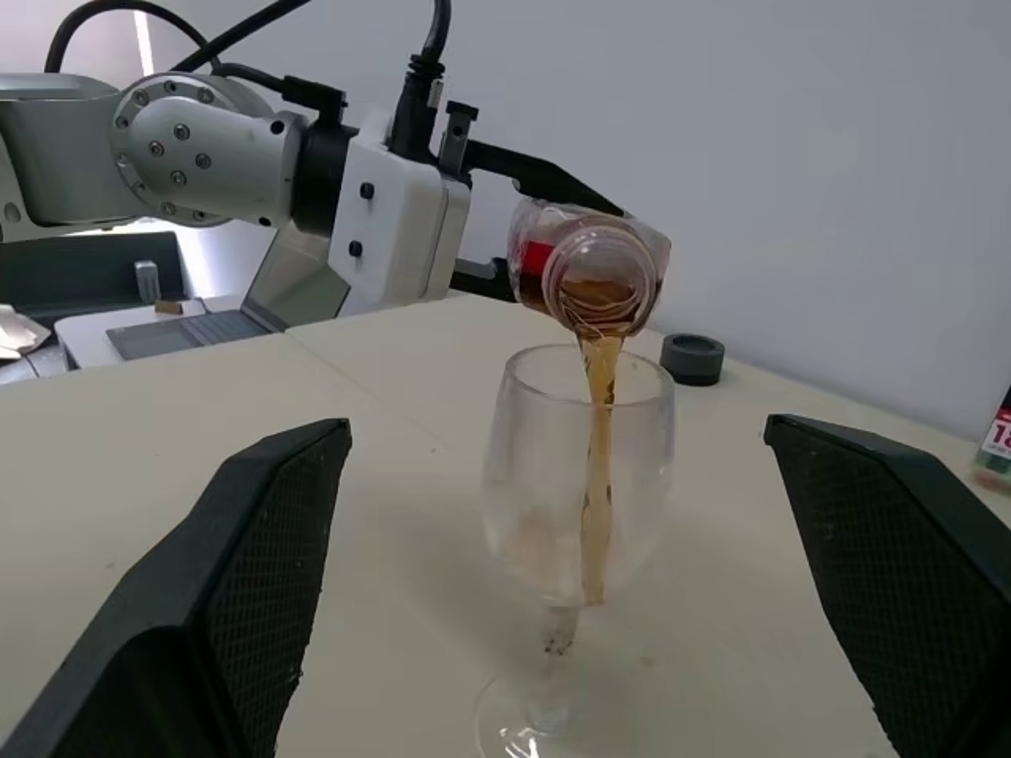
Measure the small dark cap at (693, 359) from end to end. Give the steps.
True size: about 6.4 cm
Edges: (661, 354), (722, 365)
Size in the image = sqrt((722 - 661)^2 + (365 - 354)^2) = 62 px
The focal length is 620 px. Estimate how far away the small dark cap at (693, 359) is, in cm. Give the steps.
Distance = focal length * true size / size in the image = 620 * 6.4 / 62 = 64.0 cm
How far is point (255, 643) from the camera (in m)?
0.07
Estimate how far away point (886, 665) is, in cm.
7.2
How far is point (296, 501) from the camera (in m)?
0.08
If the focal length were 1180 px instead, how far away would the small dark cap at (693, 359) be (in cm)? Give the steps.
Distance = focal length * true size / size in the image = 1180 * 6.4 / 62 = 121.8 cm
